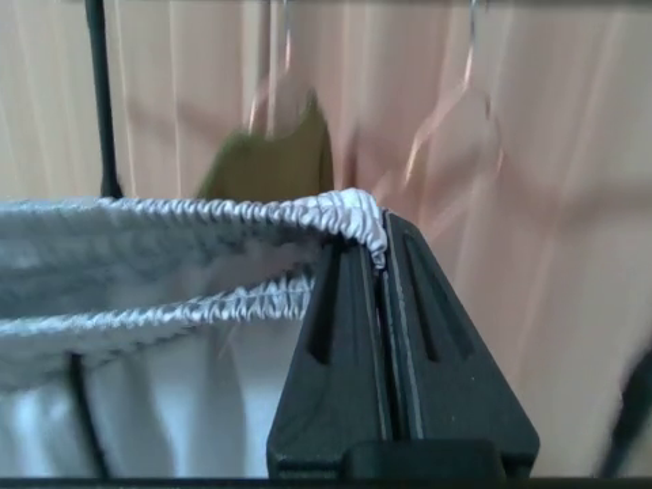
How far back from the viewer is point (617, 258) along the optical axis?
1.791ft

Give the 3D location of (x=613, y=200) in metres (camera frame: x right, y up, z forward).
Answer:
(0.355, 0.055, 0.526)

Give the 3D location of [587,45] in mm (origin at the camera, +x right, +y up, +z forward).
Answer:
(298, 226, 485)

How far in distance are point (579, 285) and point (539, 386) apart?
17.5 cm

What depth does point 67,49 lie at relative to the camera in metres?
0.809

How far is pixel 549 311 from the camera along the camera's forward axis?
23.77 inches

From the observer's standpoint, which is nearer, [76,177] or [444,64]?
[444,64]

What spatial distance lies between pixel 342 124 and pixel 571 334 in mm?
444

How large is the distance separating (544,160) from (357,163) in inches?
10.05

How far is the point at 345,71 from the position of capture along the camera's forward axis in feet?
2.044

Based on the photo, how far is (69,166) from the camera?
3.105 ft

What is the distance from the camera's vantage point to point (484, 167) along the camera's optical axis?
0.581 metres

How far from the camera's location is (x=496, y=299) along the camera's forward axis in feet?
2.077

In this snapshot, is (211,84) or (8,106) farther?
(8,106)

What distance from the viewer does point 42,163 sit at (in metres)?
0.966

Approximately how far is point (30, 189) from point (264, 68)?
2.330ft

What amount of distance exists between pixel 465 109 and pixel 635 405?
38.4cm

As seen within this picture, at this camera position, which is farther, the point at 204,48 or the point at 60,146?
the point at 60,146

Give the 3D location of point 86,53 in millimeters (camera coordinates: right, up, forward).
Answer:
(-427, 341, 794)

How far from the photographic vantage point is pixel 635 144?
498mm

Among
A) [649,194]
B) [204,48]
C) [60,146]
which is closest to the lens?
[649,194]

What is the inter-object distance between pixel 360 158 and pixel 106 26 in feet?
1.701

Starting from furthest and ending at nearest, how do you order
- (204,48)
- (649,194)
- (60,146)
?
1. (60,146)
2. (204,48)
3. (649,194)
